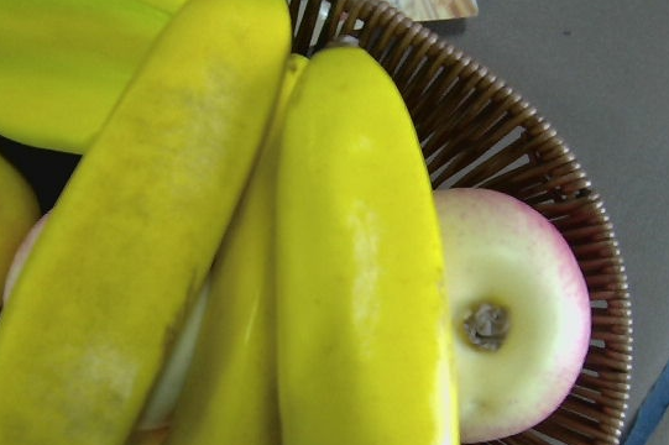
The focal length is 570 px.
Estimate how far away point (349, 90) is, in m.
0.131
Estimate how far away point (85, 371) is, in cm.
12.2
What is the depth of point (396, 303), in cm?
11.5
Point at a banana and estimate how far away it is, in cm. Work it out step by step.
Pixel: (114, 272)
Endpoints: (44, 227), (192, 298)
Apparent size = √((192 - 44)² + (298 - 227)²) = 164 px
Actual size ≈ 3.6 cm
Distance from the camera = focal length · actual size / apparent size = 570 · 3.6 / 164 = 12.5 cm
